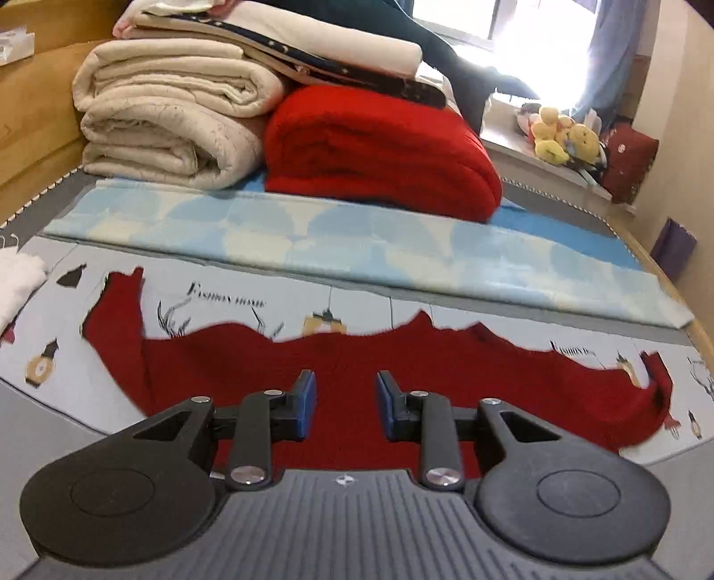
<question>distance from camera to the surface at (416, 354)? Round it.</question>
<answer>roughly 18 in</answer>
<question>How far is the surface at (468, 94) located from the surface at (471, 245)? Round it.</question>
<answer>roughly 17 in</answer>
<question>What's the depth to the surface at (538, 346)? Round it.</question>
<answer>roughly 21 in</answer>
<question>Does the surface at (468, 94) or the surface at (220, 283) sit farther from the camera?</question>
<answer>the surface at (468, 94)</answer>
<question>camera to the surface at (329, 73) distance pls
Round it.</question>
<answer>roughly 26 in</answer>
